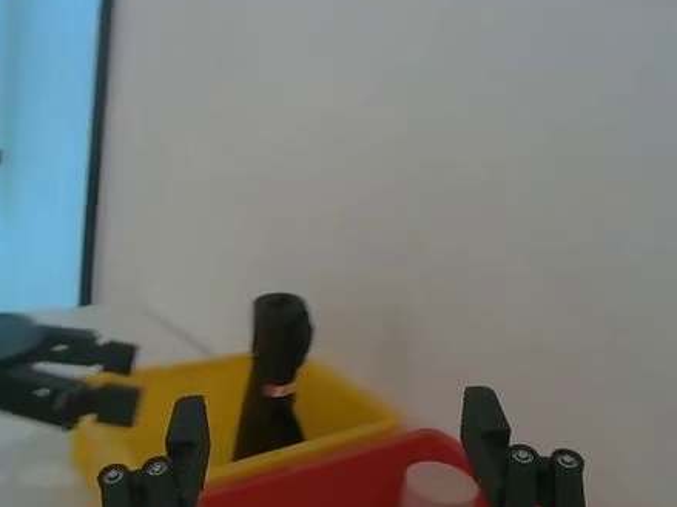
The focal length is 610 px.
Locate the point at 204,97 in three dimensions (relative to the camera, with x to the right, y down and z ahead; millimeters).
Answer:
(-171, -198, 772)

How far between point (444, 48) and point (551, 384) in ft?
0.930

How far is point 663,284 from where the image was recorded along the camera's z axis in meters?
0.398

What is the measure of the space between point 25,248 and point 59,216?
9.81 inches

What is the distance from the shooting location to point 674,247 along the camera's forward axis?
1.292ft

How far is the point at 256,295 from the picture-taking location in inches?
27.53

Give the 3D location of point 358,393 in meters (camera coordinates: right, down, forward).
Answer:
(0.018, 0.130, 0.560)

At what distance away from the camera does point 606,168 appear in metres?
0.424

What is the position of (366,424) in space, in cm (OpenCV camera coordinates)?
(2.4, 15.4, 54.0)

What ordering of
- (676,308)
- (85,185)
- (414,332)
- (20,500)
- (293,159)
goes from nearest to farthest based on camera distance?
(676,308), (20,500), (414,332), (293,159), (85,185)

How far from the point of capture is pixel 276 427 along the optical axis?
50.0 centimetres

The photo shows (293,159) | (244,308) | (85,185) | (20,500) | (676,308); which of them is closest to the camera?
(676,308)

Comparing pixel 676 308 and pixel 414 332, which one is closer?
pixel 676 308

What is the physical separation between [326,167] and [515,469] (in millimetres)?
495

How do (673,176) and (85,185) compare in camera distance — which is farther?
(85,185)

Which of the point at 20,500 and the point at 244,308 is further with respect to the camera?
the point at 244,308

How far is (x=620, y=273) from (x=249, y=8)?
0.504m

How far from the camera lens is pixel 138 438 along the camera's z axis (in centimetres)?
53.6

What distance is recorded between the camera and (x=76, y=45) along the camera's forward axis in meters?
1.082

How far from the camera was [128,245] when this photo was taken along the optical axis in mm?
928

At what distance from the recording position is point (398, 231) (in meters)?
0.552

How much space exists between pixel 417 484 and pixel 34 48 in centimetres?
124.1

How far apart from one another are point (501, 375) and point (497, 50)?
0.254m
